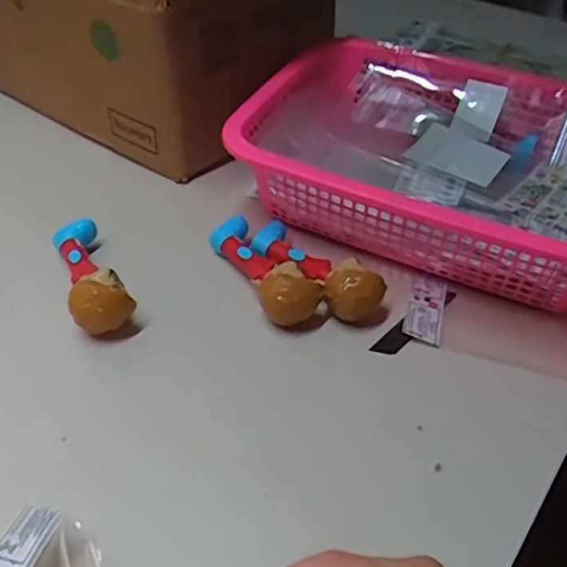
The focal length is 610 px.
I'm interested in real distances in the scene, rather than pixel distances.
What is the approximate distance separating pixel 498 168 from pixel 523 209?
0.096 meters

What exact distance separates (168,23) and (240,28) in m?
0.094

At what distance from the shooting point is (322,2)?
2.157 ft

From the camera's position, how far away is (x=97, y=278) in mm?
463

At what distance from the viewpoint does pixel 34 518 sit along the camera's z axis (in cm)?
32.4

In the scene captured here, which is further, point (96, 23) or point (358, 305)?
point (96, 23)

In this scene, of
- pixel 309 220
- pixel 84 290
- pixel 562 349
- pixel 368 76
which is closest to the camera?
pixel 84 290

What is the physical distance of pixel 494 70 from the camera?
0.625 metres

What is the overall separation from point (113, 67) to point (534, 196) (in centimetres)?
40.5

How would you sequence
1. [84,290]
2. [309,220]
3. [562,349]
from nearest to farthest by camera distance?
1. [84,290]
2. [562,349]
3. [309,220]

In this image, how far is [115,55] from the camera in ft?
1.825

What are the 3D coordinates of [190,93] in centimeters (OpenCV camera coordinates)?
(-8.8, -17.8, 57.2)

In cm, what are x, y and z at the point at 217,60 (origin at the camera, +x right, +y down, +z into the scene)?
(-6.4, -21.5, 58.5)

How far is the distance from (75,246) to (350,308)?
0.235 meters

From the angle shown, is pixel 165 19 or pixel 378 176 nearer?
pixel 165 19

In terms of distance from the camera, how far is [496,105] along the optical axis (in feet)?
2.022

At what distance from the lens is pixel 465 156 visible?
639mm

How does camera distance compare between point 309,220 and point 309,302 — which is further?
point 309,220

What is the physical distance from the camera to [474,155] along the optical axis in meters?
0.630

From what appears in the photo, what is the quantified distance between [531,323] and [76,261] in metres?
0.374

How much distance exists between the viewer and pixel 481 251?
47.9cm

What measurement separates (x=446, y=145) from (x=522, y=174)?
0.081m

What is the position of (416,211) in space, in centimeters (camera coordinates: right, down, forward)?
(9.8, -5.3, 45.3)
